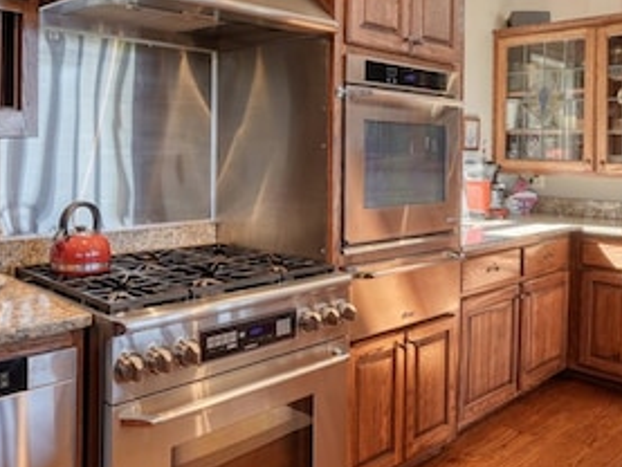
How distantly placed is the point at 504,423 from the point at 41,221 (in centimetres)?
249

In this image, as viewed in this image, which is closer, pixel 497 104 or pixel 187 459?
pixel 187 459

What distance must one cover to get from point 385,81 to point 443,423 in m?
1.46

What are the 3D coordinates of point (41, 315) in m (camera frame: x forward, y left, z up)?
(1.55, 0.66, -0.20)

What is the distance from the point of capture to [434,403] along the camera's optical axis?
9.48 ft

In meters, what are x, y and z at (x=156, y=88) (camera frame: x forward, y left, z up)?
(2.39, 0.60, 0.56)

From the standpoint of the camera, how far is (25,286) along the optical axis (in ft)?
6.04

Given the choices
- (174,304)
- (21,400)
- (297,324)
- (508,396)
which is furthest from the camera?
(508,396)

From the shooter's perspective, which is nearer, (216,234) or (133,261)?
(133,261)

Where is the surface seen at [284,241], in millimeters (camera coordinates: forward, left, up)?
(2488, 115, -20)

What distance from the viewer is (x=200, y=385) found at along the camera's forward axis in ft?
5.99

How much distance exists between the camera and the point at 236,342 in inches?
75.2

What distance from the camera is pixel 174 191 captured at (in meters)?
2.50

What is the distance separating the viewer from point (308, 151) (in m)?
2.37

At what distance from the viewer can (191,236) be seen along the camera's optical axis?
8.42ft

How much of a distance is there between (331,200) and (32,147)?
1.05m

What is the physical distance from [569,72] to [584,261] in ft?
4.01

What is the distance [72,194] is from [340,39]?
43.0 inches

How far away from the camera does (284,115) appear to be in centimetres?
243

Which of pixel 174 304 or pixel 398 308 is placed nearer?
pixel 174 304

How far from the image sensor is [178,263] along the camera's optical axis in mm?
2201

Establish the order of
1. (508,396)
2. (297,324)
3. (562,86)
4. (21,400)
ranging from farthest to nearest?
(562,86) → (508,396) → (297,324) → (21,400)

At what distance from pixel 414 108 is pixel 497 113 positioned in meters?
2.08
